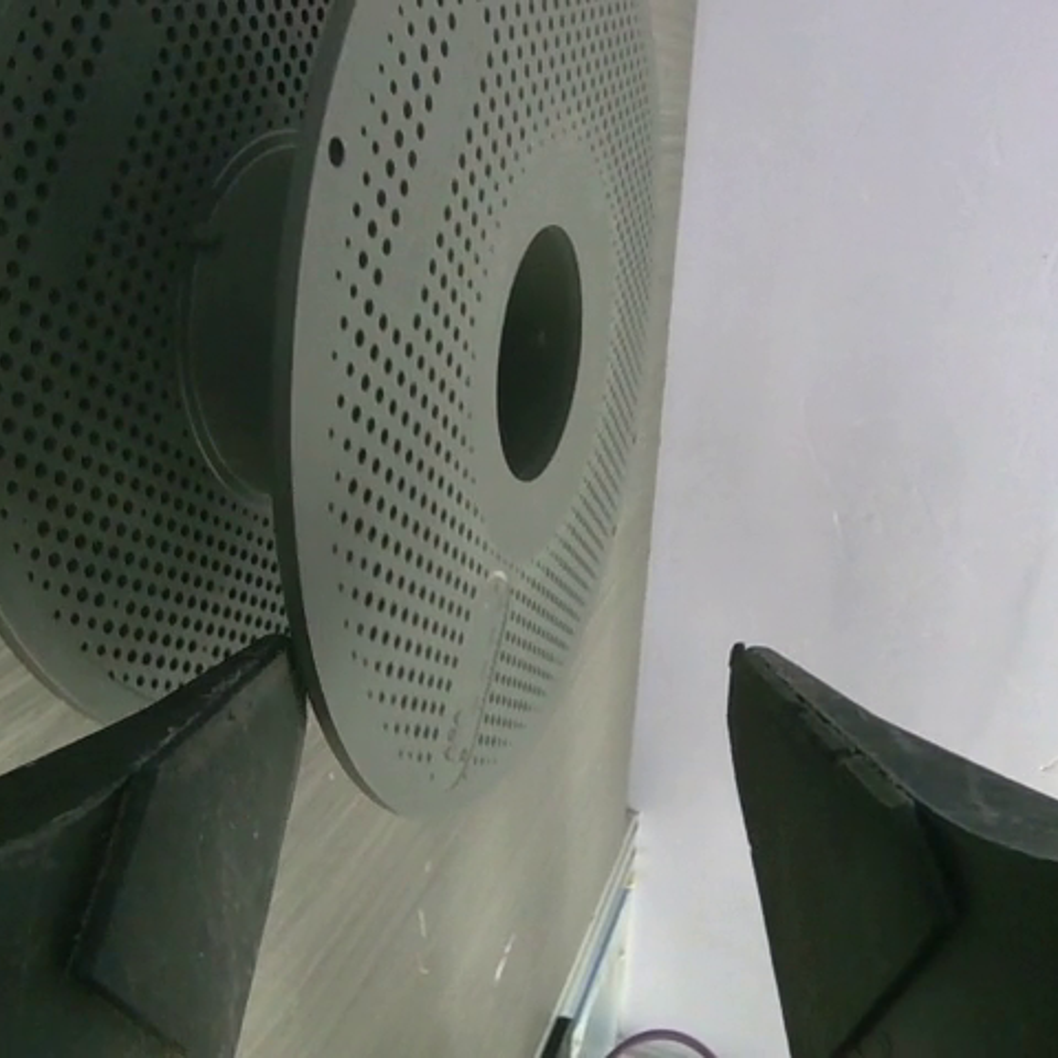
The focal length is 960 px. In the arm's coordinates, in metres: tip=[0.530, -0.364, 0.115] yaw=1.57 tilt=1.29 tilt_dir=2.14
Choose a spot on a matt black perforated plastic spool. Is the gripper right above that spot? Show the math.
Matt black perforated plastic spool: pixel (98, 100)
Going straight down, the gripper lands at: (406, 633)
Gap right in the image ≈ 0.008 m, ignoring height (the point only appears left of the landing spot because of the viewpoint)
Gap up in the image ≈ 0.082 m
Image right, in the arm's axes = (cos(yaw), sin(yaw)) = (cos(1.57), sin(1.57)) = (0.001, 1.000)
Image up, in the arm's axes = (-sin(yaw), cos(yaw)) = (-1.000, 0.001)
Move = gap right × image right + gap up × image up = 0.008 × (0.001, 1.000) + 0.082 × (-1.000, 0.001) = (-0.082, 0.008) m
Target = tip + move = (0.530, -0.364) + (-0.082, 0.008) = (0.448, -0.356) m
Distance to move = √((-0.082)² + 0.008²) = 0.082 m
Lined up (within 0.02 m)? 0.082 ≥ 0.02, so no
